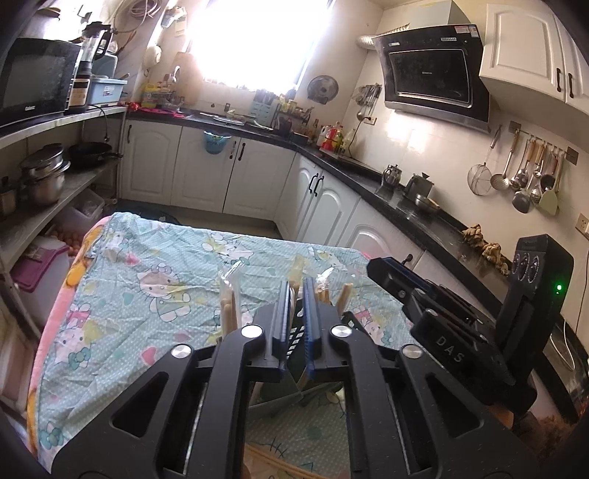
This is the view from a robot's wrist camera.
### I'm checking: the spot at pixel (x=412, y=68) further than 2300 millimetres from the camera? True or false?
false

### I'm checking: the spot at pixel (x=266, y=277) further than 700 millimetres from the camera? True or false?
false

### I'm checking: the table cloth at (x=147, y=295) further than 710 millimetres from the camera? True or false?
false

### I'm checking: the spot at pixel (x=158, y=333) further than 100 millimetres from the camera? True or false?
true

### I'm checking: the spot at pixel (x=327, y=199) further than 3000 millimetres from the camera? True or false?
false

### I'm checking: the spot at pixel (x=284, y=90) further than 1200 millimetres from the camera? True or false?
true

